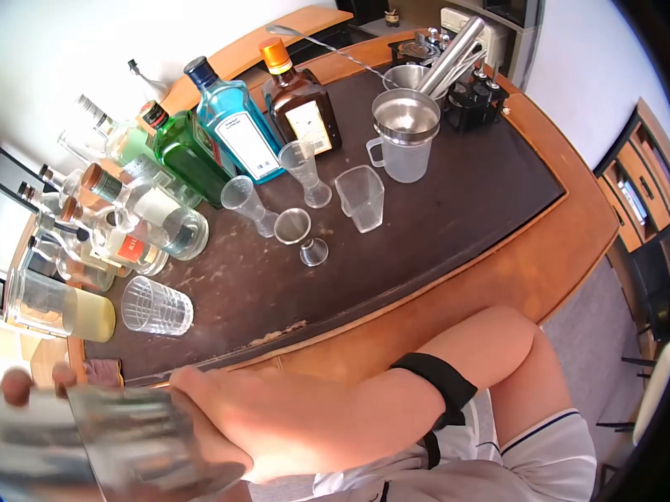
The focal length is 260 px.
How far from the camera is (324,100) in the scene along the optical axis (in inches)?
12.21

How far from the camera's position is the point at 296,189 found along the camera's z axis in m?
0.405

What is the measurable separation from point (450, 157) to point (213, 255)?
0.423 m

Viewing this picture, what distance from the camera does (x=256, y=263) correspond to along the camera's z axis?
37.1 centimetres

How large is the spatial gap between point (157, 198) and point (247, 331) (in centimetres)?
33.1

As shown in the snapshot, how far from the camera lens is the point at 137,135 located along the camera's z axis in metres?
0.268

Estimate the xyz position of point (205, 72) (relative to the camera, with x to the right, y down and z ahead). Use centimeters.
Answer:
(-14.8, -21.5, 22.3)

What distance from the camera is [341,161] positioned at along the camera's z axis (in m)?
0.405

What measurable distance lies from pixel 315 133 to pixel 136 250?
355mm

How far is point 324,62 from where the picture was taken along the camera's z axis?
484 millimetres

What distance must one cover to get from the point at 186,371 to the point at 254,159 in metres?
0.321

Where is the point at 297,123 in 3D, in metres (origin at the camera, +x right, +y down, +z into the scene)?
(-0.048, -0.179, 0.326)

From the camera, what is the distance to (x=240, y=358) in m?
0.321

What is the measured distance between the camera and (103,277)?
0.408 meters

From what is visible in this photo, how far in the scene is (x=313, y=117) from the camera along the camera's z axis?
1.071 feet

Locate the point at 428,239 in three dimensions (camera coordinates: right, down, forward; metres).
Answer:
(0.131, -0.014, 0.342)

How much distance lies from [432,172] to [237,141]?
290 millimetres
